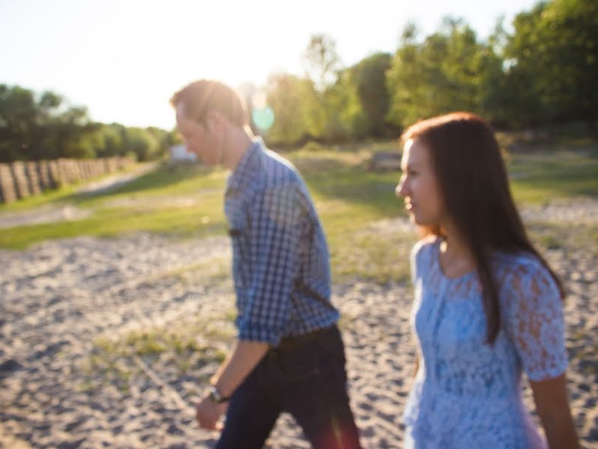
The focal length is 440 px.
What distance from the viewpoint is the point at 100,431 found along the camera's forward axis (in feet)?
14.0

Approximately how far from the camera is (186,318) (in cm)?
702

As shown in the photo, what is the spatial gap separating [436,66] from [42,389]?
145ft

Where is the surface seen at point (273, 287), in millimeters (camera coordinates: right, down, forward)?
(-106, 259, 1822)

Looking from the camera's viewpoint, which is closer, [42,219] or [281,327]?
[281,327]

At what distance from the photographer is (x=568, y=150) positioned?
35.6 meters

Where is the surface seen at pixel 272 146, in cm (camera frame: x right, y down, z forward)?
(-445, -1309, 7446)

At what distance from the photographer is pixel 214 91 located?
2049mm

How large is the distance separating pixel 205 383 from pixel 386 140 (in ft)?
240

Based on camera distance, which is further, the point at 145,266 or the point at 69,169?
the point at 69,169

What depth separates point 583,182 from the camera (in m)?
17.6

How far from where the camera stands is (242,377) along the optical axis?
1832mm

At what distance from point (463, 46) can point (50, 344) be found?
4567cm

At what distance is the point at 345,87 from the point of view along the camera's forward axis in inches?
2129

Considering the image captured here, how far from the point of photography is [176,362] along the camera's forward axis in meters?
5.53

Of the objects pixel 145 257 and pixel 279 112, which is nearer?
pixel 145 257

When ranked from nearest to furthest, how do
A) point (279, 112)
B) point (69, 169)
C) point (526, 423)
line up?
point (526, 423) → point (69, 169) → point (279, 112)

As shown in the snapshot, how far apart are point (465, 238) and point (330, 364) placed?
2.92 ft

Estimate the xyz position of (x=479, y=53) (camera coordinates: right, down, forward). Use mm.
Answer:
(17908, -16948, 44278)

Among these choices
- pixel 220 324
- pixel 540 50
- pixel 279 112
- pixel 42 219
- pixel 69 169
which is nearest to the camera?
pixel 220 324

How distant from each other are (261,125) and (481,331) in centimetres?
6242

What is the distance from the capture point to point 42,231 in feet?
56.1

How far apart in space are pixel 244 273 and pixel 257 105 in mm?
61417
